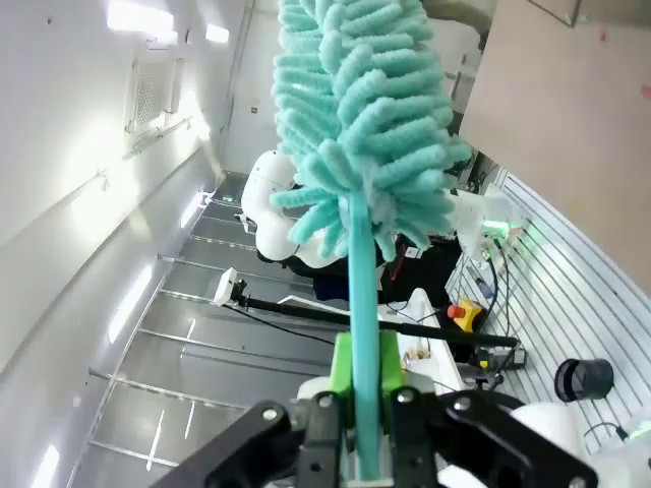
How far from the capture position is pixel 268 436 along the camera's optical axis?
0.091 m

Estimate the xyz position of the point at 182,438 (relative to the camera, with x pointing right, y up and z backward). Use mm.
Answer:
(-1153, -1587, -2760)

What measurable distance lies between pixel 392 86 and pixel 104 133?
244.3cm

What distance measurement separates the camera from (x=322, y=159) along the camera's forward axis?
136mm

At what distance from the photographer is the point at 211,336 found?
380.7 centimetres

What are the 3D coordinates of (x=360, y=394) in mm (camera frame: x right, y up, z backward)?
(14, -47, -115)

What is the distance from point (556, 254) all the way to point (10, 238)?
201.6 cm

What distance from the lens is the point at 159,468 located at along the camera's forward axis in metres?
2.420

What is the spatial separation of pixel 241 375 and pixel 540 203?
11.348 ft

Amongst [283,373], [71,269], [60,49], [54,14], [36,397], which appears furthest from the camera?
[283,373]

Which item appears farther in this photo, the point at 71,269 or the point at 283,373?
the point at 283,373

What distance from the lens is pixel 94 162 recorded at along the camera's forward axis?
77.53 inches

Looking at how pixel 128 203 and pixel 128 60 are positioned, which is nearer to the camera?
pixel 128 60

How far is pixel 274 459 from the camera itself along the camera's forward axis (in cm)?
9.4

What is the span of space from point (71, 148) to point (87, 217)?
19.33 inches

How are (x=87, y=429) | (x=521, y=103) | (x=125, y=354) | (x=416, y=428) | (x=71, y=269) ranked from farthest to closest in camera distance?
(x=125, y=354) → (x=87, y=429) → (x=71, y=269) → (x=521, y=103) → (x=416, y=428)

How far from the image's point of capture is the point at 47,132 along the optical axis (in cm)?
143.6

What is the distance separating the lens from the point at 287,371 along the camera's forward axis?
12.586ft

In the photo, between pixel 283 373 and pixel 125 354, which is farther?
pixel 283 373

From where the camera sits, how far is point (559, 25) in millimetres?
540

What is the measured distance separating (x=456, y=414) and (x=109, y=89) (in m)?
2.514

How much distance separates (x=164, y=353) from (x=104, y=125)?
7.516ft

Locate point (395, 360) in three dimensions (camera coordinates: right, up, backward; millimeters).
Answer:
(27, -37, -124)
